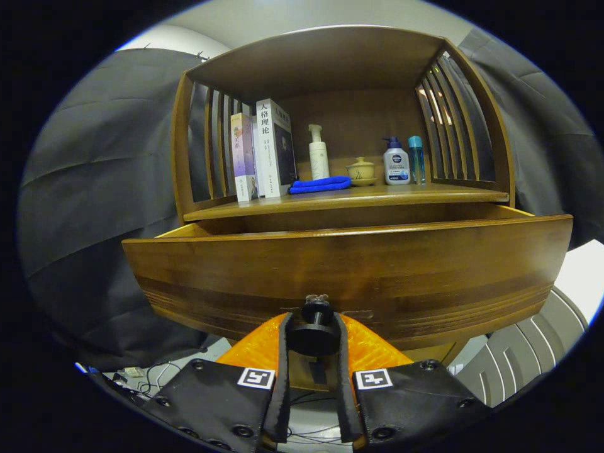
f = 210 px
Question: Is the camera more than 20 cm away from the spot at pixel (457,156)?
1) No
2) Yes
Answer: 2)

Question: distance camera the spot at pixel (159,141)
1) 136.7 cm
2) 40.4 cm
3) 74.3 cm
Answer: 3)

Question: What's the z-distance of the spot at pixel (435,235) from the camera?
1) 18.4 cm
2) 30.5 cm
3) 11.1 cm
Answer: 3)

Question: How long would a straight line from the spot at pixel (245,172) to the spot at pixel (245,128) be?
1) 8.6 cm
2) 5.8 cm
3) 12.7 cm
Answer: 3)

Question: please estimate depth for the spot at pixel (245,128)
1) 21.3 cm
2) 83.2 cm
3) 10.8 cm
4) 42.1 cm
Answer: 4)

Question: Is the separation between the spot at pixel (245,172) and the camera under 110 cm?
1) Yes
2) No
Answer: 1)

